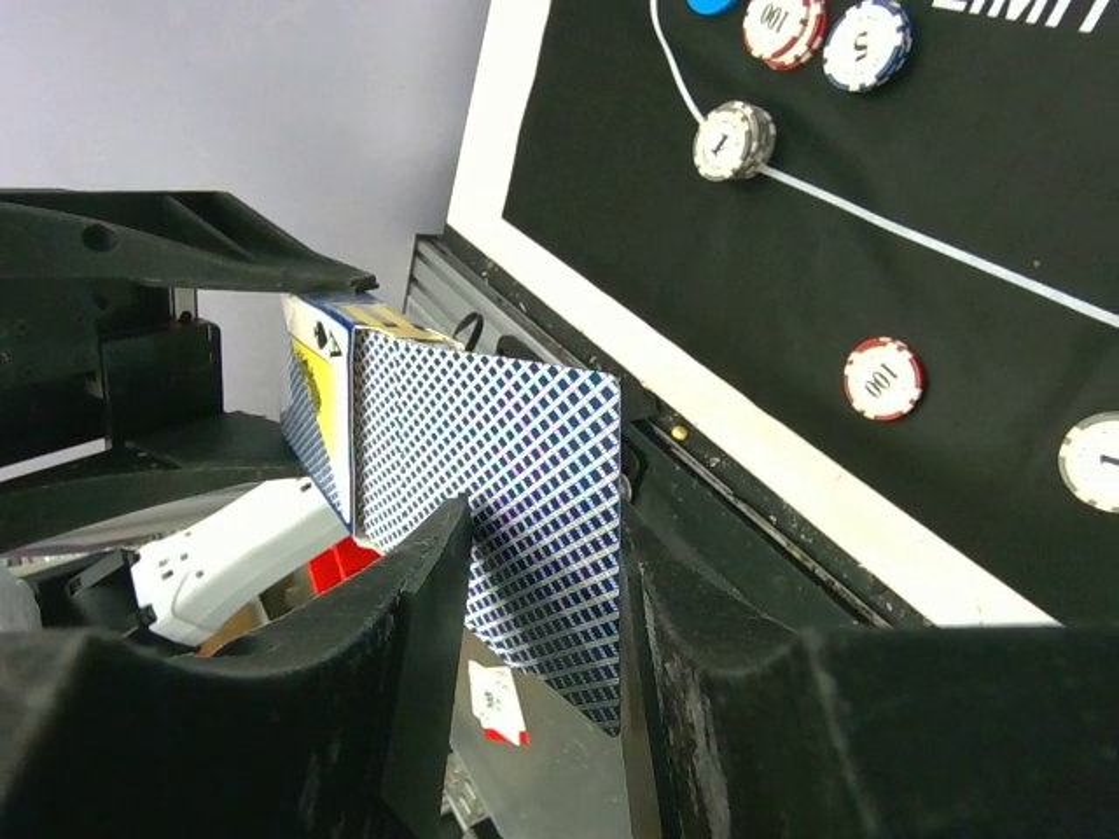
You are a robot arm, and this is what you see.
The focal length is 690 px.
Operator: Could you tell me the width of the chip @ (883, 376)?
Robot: 0.038 metres
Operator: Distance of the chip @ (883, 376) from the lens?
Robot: 0.345 metres
